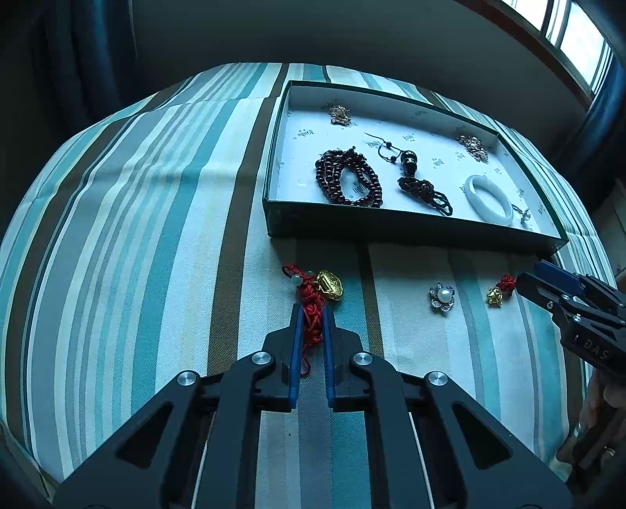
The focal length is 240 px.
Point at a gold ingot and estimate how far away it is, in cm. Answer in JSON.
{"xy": [327, 283], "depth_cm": 13.8}
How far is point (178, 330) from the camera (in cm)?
12.1
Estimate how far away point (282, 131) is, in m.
0.21
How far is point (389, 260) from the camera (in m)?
0.16
